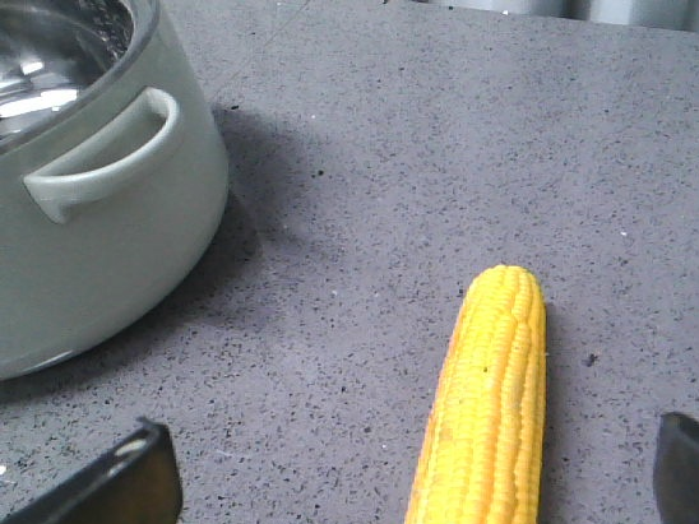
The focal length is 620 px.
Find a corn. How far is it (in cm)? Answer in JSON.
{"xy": [491, 422], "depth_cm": 25.1}
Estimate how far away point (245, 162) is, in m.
0.447
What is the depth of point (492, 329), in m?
0.283
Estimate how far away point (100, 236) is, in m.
0.286
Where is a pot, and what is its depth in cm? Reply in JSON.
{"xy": [89, 241], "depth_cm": 28.4}
